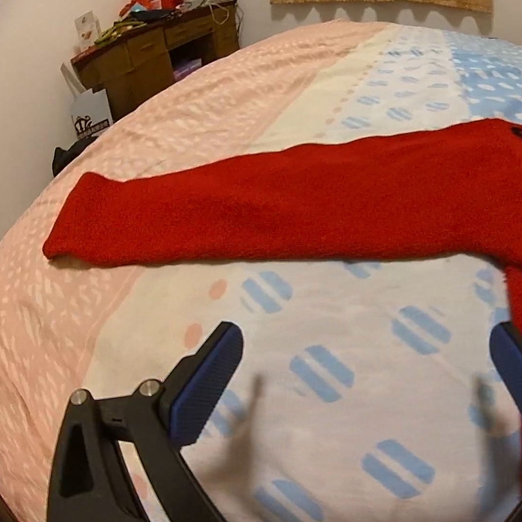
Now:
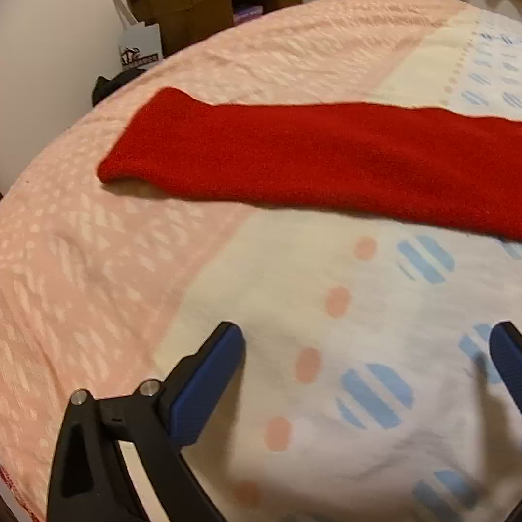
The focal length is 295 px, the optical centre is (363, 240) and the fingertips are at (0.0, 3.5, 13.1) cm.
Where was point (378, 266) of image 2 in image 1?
[225, 304]
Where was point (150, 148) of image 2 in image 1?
[77, 228]
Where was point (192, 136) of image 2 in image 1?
[107, 213]
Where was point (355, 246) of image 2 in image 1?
[210, 289]
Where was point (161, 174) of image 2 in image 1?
[85, 248]
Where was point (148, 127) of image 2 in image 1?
[75, 209]
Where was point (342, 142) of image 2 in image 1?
[215, 198]
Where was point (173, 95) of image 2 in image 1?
[92, 179]
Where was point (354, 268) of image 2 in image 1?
[206, 307]
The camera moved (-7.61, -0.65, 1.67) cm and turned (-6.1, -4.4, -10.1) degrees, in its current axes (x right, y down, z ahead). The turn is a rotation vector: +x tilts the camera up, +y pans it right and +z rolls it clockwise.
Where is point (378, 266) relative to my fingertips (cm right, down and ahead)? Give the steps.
Match in image 1: (225, 304)
Lens distortion: too large to triangulate
Depth by eye ≈ 14.0 cm
Right of the camera = (x - centre x) · depth / focal length = (378 - 363) · 14.0 / 295 = 0.7 cm
Down from the camera = (y - centre y) · depth / focal length = (266 - 240) · 14.0 / 295 = 1.2 cm
From the fingertips = (right, down, depth) - fingertips = (0.7, 1.2, 14.0) - (0.0, 3.5, 13.1) = (0.7, -2.3, 0.9) cm
Would closing now pinch that exact spot? no
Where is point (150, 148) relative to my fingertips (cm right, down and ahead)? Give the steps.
Match in image 1: (77, 228)
Lens distortion: too large to triangulate
Depth by eye ≈ 15.5 cm
Right of the camera ≈ -14.5 cm
Down from the camera ≈ -6.2 cm
From the fingertips = (right, down, depth) - fingertips = (-14.5, -6.2, 15.5) - (0.0, 3.5, 13.1) = (-14.5, -9.7, 2.4) cm
Would closing now pinch that exact spot? no
